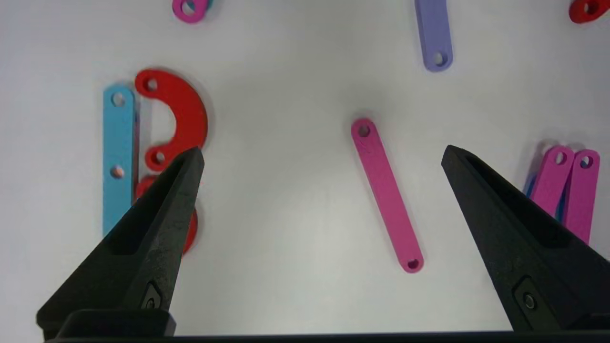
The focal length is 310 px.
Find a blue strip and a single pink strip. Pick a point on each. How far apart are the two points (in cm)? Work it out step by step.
Blue strip: pixel (116, 156), depth ~ 21.2 cm
Single pink strip: pixel (386, 195), depth ~ 22.9 cm
Difference in the image plane ~ 19.3 cm
Depth difference = 22.9 - 21.2 = 1.7 cm
Straight-line distance = sqrt(difference in the image plane**2 + depth difference**2) = sqrt(19.3**2 + 1.7**2) = 19.4 cm
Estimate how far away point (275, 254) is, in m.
0.24
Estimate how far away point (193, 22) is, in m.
0.20
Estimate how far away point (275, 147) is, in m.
0.23
